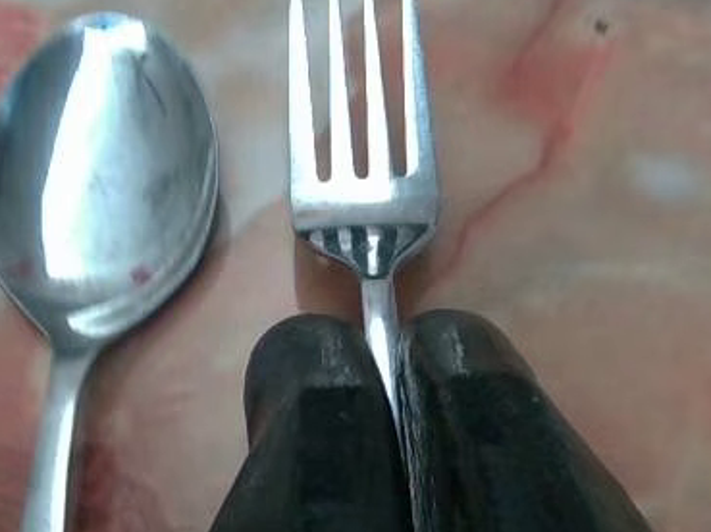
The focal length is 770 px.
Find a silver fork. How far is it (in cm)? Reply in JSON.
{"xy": [370, 222], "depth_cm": 13.3}
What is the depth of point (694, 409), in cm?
11.5
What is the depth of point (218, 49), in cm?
16.5
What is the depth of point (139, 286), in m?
0.120
